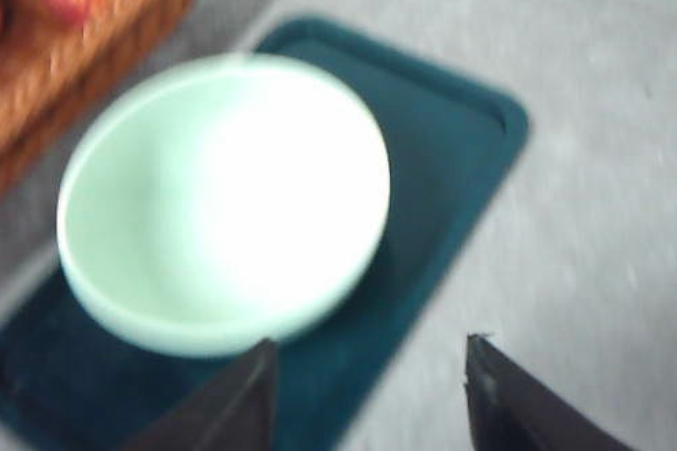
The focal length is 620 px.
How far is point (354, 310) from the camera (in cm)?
28.1
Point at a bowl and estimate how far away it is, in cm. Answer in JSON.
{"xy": [222, 213], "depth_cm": 29.7}
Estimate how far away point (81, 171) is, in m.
0.25
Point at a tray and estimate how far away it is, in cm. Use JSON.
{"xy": [70, 387], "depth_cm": 27.2}
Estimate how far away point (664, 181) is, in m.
0.31
